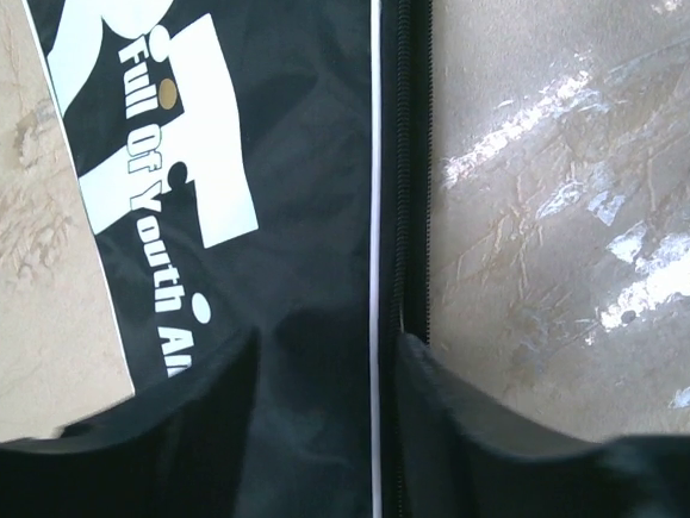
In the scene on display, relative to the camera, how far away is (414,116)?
0.150m

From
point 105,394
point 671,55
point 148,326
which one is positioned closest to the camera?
point 671,55

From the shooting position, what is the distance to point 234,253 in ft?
0.546

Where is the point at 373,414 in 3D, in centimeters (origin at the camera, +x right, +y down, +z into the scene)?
(0.9, 5.0, 14.9)

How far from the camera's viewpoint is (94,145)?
0.680 ft

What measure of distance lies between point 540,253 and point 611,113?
52mm

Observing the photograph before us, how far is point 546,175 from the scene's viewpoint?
6.41 inches

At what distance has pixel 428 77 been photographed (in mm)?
157

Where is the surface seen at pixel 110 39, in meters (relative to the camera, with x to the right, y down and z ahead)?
(-0.099, -0.093, 0.197)

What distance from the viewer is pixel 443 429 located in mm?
78

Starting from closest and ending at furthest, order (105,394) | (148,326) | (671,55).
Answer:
(671,55) < (148,326) < (105,394)

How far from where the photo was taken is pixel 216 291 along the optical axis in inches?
6.78

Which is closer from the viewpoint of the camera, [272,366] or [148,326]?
[272,366]

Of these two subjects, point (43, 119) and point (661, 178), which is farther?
point (43, 119)

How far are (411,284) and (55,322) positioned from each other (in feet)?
0.686

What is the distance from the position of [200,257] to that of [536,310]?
125 mm

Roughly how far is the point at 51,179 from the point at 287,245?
0.169 metres

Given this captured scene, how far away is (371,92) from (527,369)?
0.112m

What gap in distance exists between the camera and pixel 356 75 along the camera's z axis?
0.476ft

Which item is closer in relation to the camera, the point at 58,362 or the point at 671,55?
the point at 671,55

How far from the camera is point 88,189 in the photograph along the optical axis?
213mm

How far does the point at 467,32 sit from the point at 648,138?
72 mm

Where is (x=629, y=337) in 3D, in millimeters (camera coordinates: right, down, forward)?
(98, 27, 156)
